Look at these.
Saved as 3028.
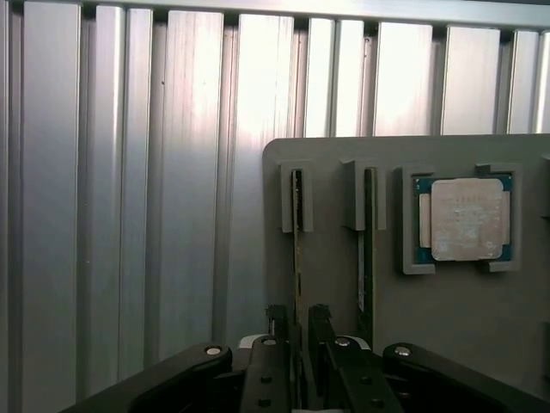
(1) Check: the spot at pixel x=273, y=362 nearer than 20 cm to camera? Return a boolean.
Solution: true
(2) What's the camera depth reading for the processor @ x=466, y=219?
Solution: I'd estimate 18 cm.
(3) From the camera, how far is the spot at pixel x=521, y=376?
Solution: Depth: 20 cm.
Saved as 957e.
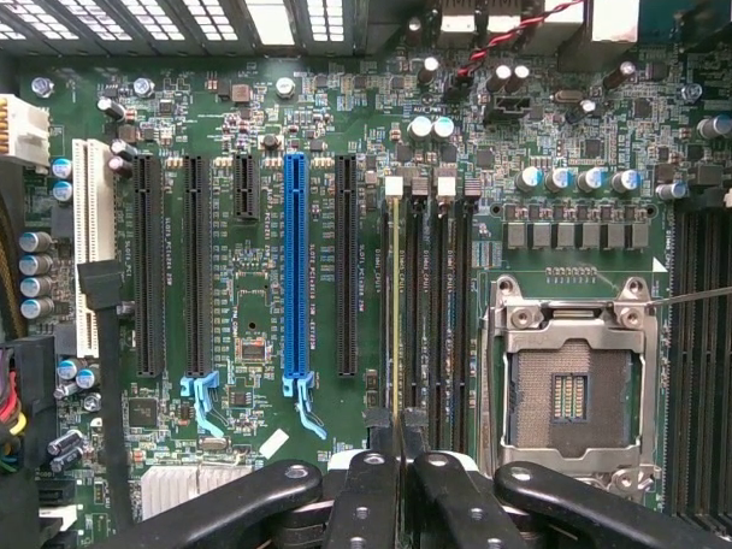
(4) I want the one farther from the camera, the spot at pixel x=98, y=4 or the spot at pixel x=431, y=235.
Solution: The spot at pixel x=431, y=235 is further away.
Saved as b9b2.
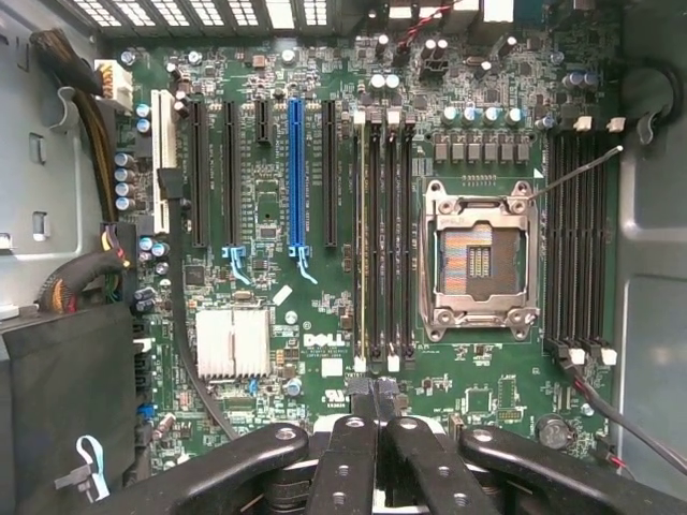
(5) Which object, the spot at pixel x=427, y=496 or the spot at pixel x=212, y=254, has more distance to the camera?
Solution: That's the spot at pixel x=212, y=254.
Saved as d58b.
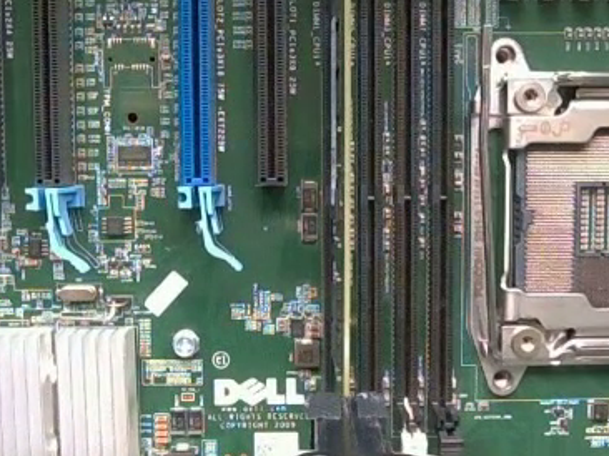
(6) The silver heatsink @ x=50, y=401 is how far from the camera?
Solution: I'd say 19 cm.
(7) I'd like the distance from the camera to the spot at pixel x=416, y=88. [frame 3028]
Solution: Estimated at 19 cm.
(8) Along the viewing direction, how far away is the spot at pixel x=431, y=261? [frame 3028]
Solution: That's 18 cm.
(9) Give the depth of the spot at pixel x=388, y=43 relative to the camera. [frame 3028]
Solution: 19 cm.
